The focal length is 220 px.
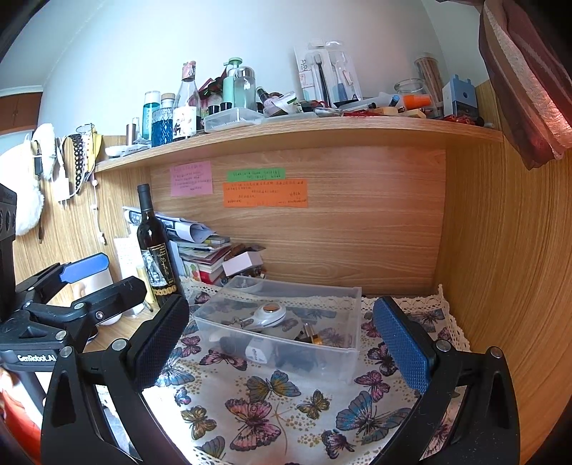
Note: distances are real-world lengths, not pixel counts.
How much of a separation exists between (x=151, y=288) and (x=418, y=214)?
65.8 centimetres

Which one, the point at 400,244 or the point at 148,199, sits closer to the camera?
the point at 148,199

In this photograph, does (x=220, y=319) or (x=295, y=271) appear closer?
(x=220, y=319)

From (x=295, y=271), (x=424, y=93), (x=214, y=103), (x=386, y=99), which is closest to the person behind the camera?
(x=386, y=99)

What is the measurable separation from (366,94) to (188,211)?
540mm

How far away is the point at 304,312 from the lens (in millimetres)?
437

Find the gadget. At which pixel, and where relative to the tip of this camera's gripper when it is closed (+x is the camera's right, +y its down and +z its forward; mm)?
(268, 315), offset (-23, 106, 255)

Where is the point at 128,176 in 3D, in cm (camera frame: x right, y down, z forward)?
(-42.2, -16.8, 49.0)

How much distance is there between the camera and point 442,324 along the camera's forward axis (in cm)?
31.6

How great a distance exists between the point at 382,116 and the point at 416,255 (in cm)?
35.4

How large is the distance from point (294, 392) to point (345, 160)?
43.2cm

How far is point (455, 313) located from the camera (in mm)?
293

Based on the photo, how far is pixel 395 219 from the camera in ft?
1.423

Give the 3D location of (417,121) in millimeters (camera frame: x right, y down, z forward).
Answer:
(157, -133, 191)

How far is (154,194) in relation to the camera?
1.944 feet

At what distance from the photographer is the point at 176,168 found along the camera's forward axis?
543 mm

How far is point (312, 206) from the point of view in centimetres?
48.1

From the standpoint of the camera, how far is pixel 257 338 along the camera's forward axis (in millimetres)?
283
